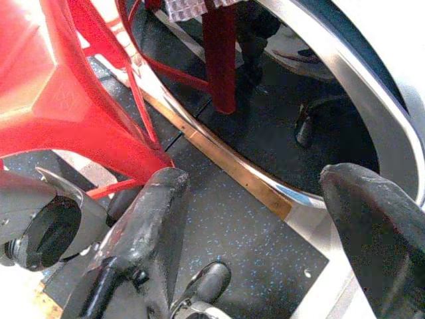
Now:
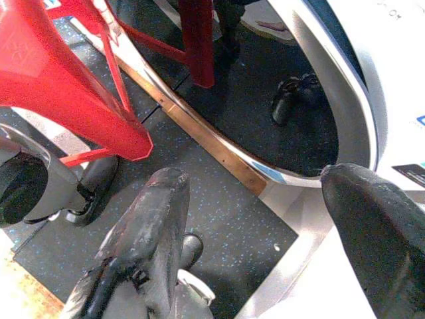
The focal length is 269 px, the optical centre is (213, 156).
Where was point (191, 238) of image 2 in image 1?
[218, 266]
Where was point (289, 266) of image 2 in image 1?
[323, 294]
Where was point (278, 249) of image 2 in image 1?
[309, 275]
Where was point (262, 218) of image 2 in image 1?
[290, 243]
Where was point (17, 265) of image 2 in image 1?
[46, 297]
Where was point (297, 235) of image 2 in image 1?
[327, 260]
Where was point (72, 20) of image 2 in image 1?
[96, 57]
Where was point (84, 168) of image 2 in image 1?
[110, 199]
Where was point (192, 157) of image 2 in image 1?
[216, 182]
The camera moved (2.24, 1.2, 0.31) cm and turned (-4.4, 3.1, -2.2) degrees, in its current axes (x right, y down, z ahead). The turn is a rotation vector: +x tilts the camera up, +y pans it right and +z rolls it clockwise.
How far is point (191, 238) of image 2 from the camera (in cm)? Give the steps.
Match in image 1: (218, 266)
Lens distortion: small
Without the rotation = (218, 266) rotated by (4.4, -3.1, 2.2) degrees = (200, 242)
Shift in x = 200 - 191 = 9 px, too small to triangulate
Estimated depth ~ 65.4 cm
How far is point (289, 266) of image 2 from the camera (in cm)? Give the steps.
Match in image 1: (323, 294)
Lens distortion: small
Without the rotation = (323, 294) rotated by (4.4, -3.1, 2.2) degrees = (298, 270)
Shift in x = 298 - 289 = 9 px, too small to triangulate
Estimated depth ~ 63.8 cm
